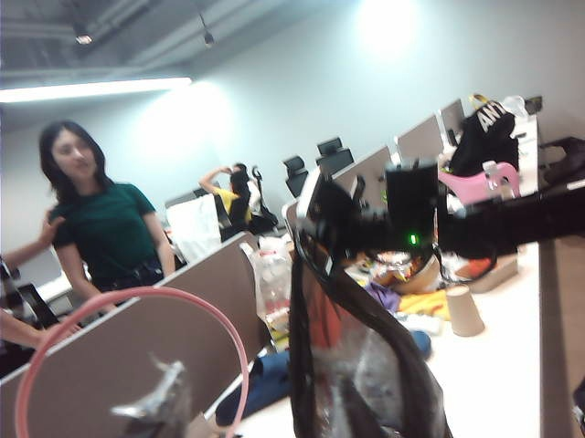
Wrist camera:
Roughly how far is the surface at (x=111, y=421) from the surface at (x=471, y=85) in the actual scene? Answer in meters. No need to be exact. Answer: 4.2 meters
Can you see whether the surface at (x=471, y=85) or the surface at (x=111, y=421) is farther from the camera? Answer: The surface at (x=471, y=85)
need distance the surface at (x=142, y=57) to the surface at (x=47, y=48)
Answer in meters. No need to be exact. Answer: 1.0 meters
